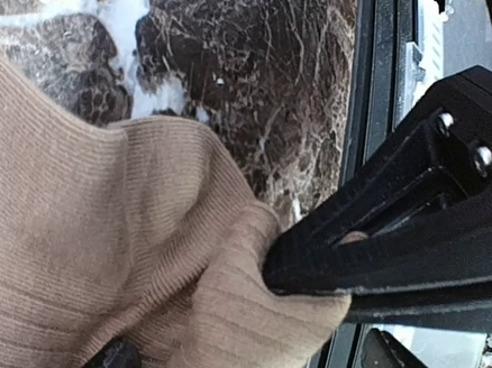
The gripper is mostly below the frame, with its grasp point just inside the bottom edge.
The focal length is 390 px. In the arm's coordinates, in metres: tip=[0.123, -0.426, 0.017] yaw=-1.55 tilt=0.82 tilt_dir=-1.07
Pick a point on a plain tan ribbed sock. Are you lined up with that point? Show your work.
Plain tan ribbed sock: pixel (51, 235)
Spot straight below the gripper: (248, 356)
Gap right in the image ≈ -0.041 m
Gap up in the image ≈ 0.038 m
Image right, in the arm's axes = (cos(yaw), sin(yaw)) = (cos(-1.55), sin(-1.55)) = (0.021, -1.000)
Image up, in the arm's axes = (-sin(yaw), cos(yaw)) = (1.000, 0.021)
Move = gap right × image right + gap up × image up = -0.041 × (0.021, -1.000) + 0.038 × (1.000, 0.021) = (0.037, 0.042) m
Goal = tip + move = (0.123, -0.426) + (0.037, 0.042) = (0.160, -0.384) m
Length of the move = √(0.037² + 0.042²) = 0.056 m
Lined up (within 0.02 m)? 0.056 ≥ 0.02, so no
